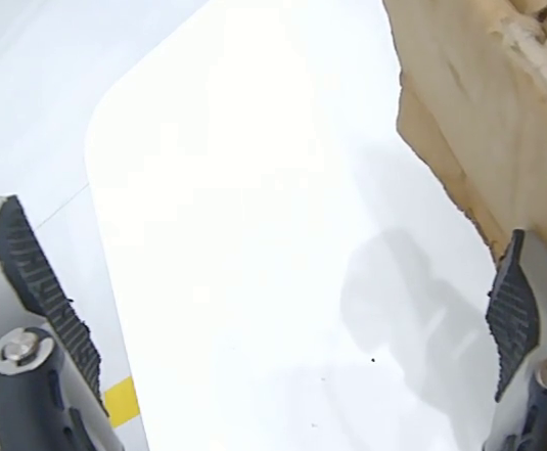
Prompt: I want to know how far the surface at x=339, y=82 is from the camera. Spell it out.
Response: twenty-eight centimetres

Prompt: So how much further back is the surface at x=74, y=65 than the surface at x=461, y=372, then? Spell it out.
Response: one hundred forty-three centimetres

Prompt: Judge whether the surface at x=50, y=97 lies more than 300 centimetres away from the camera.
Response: no

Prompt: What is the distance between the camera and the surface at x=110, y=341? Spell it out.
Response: one hundred thirty centimetres

